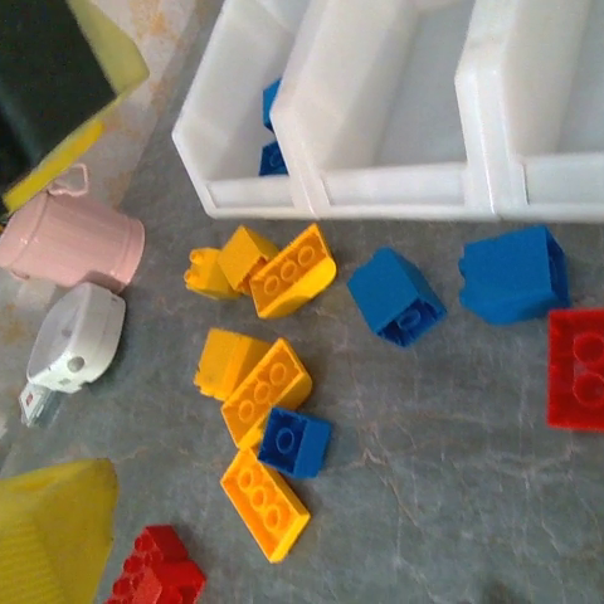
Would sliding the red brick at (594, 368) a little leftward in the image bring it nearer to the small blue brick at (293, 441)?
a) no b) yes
b)
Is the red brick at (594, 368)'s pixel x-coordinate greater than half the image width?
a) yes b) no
a)
